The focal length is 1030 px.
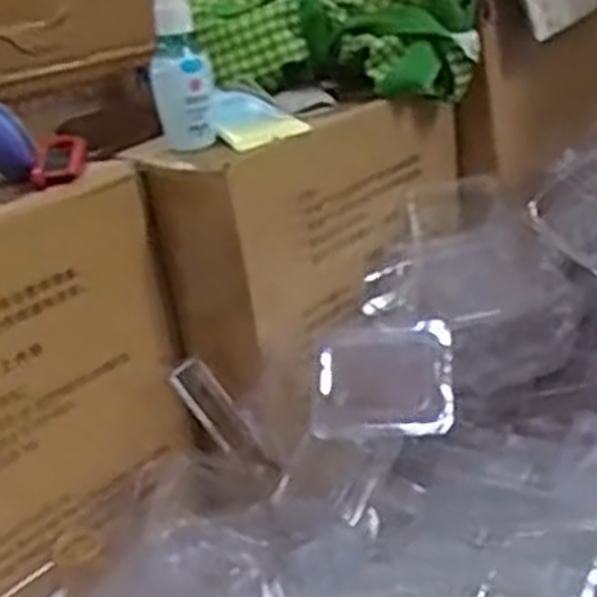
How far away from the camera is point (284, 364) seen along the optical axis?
2.294ft

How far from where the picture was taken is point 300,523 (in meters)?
0.656

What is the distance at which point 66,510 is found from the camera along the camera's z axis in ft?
2.155

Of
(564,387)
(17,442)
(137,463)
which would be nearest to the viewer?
(17,442)

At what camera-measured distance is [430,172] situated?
0.832 m

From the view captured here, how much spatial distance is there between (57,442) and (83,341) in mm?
65

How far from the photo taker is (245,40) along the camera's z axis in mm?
790

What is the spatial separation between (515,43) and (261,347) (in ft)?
1.193

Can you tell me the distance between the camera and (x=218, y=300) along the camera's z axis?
0.698 meters

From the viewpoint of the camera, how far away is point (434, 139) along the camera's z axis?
32.75 inches

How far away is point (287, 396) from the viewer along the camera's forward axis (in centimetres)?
69.1

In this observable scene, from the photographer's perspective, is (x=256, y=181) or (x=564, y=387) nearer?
(x=256, y=181)

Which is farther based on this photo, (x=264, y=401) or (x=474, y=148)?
(x=474, y=148)

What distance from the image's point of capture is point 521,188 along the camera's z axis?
2.769 feet

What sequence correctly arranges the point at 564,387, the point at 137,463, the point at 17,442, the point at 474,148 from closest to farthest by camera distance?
1. the point at 17,442
2. the point at 137,463
3. the point at 564,387
4. the point at 474,148

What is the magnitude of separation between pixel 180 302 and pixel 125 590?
19.6cm

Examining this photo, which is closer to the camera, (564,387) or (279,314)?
(279,314)

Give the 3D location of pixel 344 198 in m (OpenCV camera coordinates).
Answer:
(0.034, -0.072, 0.751)

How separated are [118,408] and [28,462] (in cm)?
7.1

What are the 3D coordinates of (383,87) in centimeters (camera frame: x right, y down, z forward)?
(6.3, -15.7, 77.4)

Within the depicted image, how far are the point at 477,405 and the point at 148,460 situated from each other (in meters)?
0.238

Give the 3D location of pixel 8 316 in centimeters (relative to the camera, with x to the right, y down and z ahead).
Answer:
(-17.0, 1.0, 61.2)

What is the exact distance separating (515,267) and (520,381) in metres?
0.083
